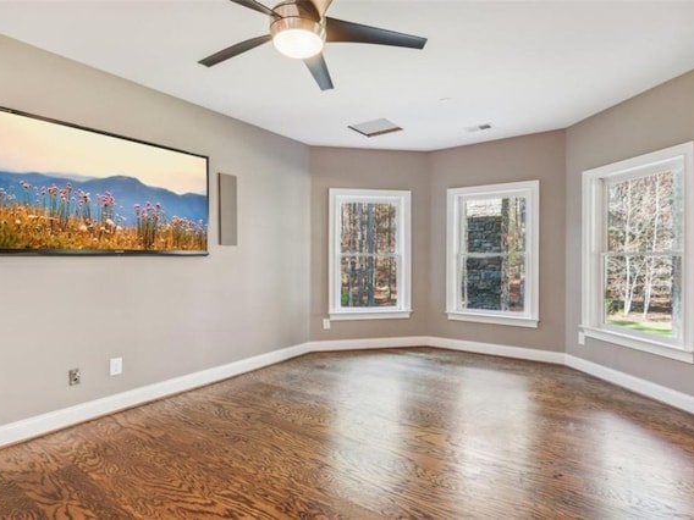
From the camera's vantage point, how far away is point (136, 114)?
11.1ft

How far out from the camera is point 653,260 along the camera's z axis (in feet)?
11.7

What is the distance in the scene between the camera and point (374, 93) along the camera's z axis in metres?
3.54

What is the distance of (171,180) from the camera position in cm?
362

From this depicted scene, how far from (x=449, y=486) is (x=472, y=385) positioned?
70.5 inches

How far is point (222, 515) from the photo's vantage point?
6.36 ft

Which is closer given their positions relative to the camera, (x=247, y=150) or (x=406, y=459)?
(x=406, y=459)

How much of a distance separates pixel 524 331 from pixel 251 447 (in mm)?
3430

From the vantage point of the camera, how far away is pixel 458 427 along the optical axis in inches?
113

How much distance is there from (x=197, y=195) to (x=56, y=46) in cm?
142

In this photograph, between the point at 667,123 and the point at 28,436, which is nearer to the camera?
the point at 28,436

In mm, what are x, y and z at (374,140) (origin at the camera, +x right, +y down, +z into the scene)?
(328, -1412, 4989)

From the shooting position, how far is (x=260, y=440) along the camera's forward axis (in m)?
2.73

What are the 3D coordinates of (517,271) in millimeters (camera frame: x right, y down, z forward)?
(2016, 137, 4923)

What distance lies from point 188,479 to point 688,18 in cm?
382

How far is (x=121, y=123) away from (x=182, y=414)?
2.27 meters

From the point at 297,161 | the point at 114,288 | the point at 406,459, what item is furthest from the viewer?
the point at 297,161

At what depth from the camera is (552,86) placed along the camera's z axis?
11.0 feet

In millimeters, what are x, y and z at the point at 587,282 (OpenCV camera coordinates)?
(2427, 228, 4188)

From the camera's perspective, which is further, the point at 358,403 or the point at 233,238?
the point at 233,238

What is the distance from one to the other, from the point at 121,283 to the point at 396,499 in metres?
2.54

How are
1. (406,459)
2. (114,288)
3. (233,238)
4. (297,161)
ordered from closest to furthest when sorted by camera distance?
(406,459) → (114,288) → (233,238) → (297,161)

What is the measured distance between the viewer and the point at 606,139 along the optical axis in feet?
12.9
